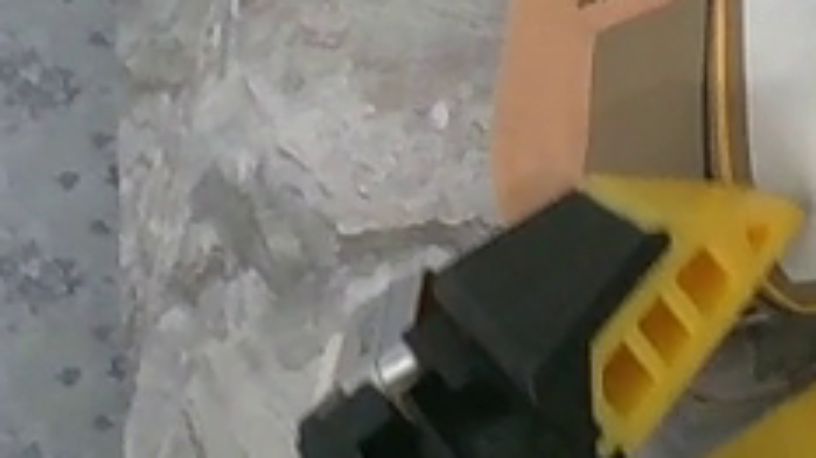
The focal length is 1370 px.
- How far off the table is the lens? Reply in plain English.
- It's 0.226 m up.
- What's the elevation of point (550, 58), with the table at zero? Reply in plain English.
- Its height is 0.029 m.
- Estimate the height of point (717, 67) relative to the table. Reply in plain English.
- It's 0.039 m up.
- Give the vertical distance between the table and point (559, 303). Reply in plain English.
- It's 0.096 m up.
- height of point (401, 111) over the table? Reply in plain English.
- Its height is 0.000 m.
